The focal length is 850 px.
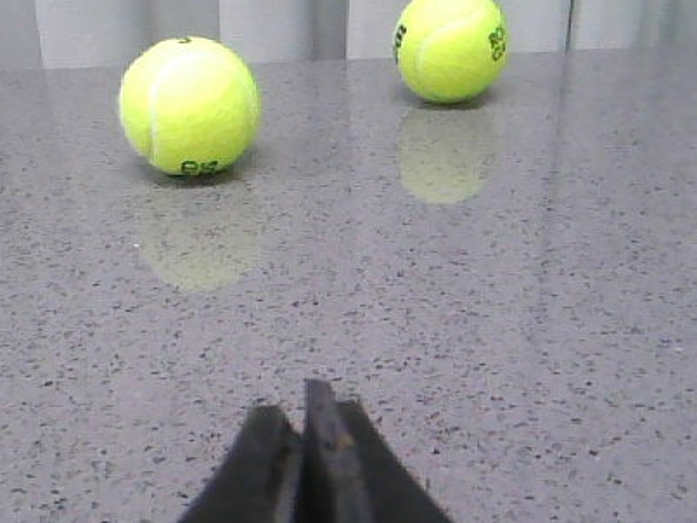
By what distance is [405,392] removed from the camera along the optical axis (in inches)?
10.02

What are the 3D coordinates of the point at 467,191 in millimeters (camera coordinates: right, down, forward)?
(55, -33, 399)

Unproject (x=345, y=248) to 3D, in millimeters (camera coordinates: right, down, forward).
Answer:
(-1, -5, 347)

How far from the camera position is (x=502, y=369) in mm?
265

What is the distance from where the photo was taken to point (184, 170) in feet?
1.341

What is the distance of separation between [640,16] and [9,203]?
481mm

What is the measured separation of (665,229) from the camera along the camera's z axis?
354 millimetres

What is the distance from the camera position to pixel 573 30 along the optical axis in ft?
2.121

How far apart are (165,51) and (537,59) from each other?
0.317 metres

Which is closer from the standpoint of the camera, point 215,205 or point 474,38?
point 215,205

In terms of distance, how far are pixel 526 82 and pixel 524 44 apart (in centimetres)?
9.4

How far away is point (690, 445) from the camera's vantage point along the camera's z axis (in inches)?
9.11

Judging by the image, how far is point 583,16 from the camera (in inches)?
25.22

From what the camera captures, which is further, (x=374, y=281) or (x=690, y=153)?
(x=690, y=153)

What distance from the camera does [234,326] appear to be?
0.958 feet

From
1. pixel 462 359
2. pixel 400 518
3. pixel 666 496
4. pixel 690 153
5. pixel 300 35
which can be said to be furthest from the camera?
pixel 300 35

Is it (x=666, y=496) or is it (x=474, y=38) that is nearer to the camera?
(x=666, y=496)

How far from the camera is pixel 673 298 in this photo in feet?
0.992

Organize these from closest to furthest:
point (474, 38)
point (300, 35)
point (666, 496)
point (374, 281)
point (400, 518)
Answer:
point (400, 518)
point (666, 496)
point (374, 281)
point (474, 38)
point (300, 35)

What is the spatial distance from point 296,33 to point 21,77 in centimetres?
20.9

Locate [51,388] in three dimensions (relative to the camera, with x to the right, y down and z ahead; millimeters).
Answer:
(-92, 39, 259)

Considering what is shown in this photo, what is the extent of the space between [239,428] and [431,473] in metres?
0.056

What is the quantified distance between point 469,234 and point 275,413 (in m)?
0.247
